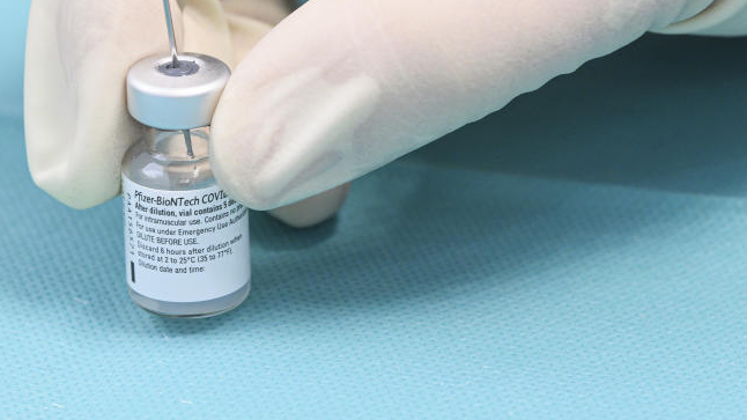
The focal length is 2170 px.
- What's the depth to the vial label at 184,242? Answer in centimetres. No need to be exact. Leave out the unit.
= 28
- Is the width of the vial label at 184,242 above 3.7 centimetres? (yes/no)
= No
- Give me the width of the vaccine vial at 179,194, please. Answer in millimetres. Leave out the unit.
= 16
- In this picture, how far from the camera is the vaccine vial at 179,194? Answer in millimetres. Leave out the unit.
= 278
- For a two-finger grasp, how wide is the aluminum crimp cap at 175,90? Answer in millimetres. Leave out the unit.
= 13
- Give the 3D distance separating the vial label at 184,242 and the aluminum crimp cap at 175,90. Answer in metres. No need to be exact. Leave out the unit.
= 0.02
